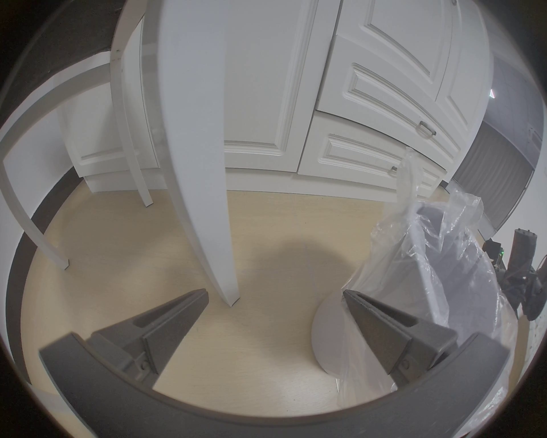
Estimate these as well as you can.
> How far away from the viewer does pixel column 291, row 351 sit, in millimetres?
199 millimetres
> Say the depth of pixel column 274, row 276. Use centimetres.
29 centimetres
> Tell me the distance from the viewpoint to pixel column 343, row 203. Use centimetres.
50 centimetres
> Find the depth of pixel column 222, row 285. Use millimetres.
150 millimetres
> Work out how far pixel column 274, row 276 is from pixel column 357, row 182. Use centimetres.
43 centimetres
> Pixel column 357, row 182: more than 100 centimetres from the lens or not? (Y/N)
N
